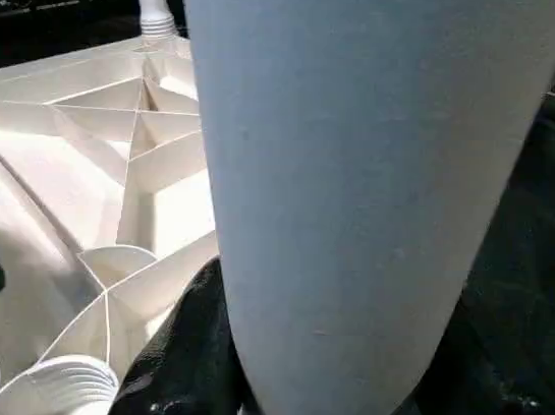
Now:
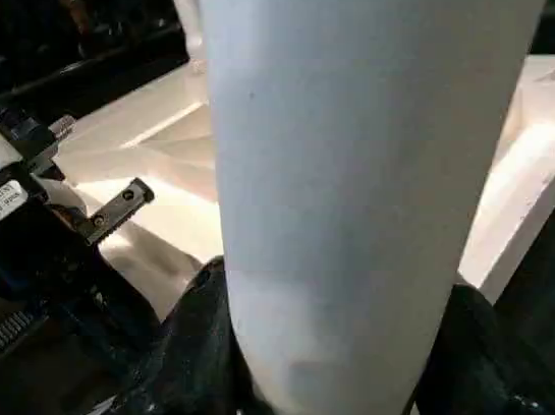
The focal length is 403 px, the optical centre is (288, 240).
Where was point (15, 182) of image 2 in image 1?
out of view
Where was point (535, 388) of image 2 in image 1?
on the gripper
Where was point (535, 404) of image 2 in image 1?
on the gripper
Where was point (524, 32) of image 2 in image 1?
on the gripper
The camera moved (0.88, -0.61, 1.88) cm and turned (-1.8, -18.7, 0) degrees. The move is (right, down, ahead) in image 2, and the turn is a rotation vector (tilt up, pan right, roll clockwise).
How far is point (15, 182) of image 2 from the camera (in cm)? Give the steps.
Same point in image 1: out of view, so can't triangulate
Depth ≈ 17.2 cm
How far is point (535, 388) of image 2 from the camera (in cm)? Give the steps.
Same point in image 1: it moves with the camera, so can't triangulate
Depth ≈ 5.9 cm
